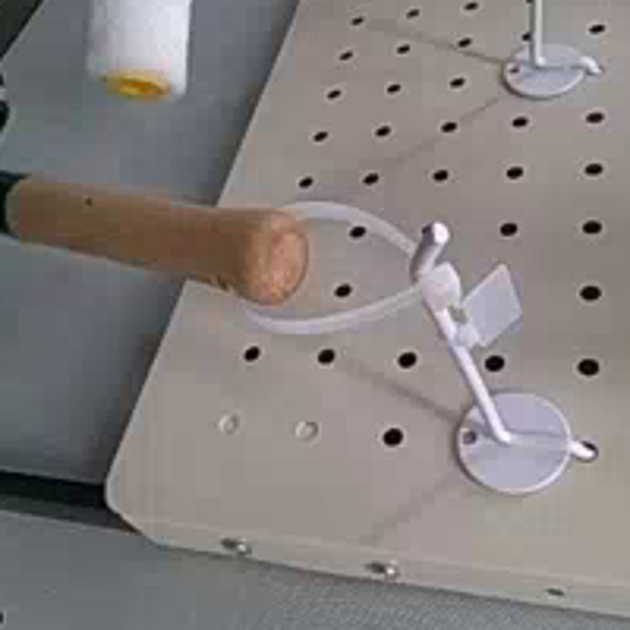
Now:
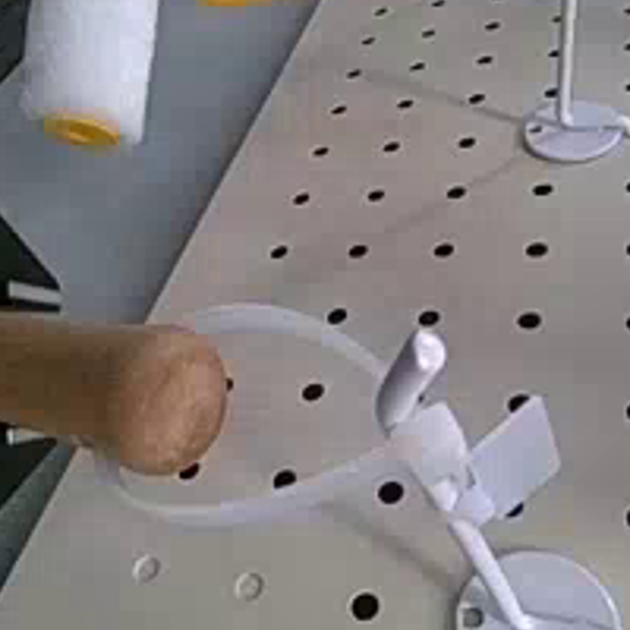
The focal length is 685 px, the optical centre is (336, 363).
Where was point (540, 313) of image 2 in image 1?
[516, 223]
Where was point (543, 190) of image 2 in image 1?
[520, 123]
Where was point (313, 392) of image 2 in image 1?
[344, 290]
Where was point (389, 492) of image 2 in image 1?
[406, 359]
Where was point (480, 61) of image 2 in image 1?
[467, 7]
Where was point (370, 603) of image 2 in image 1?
[396, 434]
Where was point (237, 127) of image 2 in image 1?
[253, 71]
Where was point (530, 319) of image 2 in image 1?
[509, 228]
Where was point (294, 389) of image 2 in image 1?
[328, 289]
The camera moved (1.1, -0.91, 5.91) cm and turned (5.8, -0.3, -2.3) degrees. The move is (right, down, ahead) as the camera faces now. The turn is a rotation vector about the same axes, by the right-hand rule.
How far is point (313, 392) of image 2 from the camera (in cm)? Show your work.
Same point in image 1: (344, 290)
Lens distortion: small
With the camera's turn undone = (344, 290) rotated by (-5.8, 0.3, 2.3) degrees = (349, 360)
Parallax in x = 349 − 313 = 36 px
Pixels from centre = 349 − 336 = 13 px
Depth = (focal length × move right − pixels from centre × move ahead) ÷ parallax = (685 × 1.1 − 13 × 5.91) ÷ 36 = (753.5 − 76.83) ÷ 36 = 676.67 ÷ 36 = 18.8 cm
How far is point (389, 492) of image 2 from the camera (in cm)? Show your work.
Same point in image 1: (406, 359)
Lens distortion: small
With the camera's turn undone = (406, 359) rotated by (-5.8, 0.3, 2.3) degrees = (409, 431)
Parallax in y = 431 − 492 = -61 px
Pixels from centre = 431 − 363 = 68 px
Depth = (focal length × move down − pixels from centre × move ahead) ÷ parallax = (685 × (-0.91) − 68 × 5.91) ÷ (-61) = (-623.35 − 401.88) ÷ (-61) = -1025.23 ÷ (-61) = 16.8 cm
